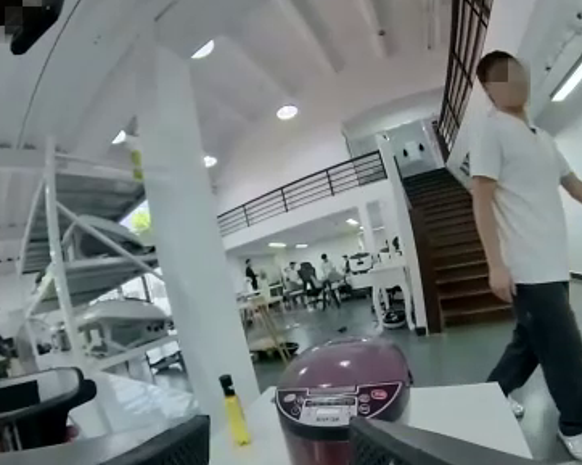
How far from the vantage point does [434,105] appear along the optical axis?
21.166ft

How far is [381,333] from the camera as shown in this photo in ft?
8.505

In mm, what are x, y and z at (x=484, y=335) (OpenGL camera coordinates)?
(1842, -835, -1812)

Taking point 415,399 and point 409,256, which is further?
point 409,256

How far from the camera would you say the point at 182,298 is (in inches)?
38.51

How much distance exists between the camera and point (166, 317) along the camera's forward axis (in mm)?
1112

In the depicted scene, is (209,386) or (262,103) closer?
(209,386)

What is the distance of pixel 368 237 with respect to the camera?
642.5 centimetres

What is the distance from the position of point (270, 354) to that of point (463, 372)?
1924 mm

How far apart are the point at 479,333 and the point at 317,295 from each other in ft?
13.604

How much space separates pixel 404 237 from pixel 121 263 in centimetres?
241.7

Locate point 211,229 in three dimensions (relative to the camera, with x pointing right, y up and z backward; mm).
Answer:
(-383, 26, -1160)

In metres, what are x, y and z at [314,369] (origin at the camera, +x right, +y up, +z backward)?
(0.049, -0.256, -0.411)

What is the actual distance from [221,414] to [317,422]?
898mm

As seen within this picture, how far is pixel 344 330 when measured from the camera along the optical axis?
3127 millimetres

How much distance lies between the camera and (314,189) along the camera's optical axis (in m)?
7.331

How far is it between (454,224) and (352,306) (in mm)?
2458

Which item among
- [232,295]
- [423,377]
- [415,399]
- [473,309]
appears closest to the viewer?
[415,399]

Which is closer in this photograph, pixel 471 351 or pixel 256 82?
pixel 471 351

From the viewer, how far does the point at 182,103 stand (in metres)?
1.247

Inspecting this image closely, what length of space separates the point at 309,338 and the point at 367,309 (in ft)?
5.027

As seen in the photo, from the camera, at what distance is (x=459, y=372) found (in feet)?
4.500

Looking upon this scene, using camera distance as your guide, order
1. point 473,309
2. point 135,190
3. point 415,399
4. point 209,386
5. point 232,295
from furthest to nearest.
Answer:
1. point 473,309
2. point 135,190
3. point 232,295
4. point 209,386
5. point 415,399
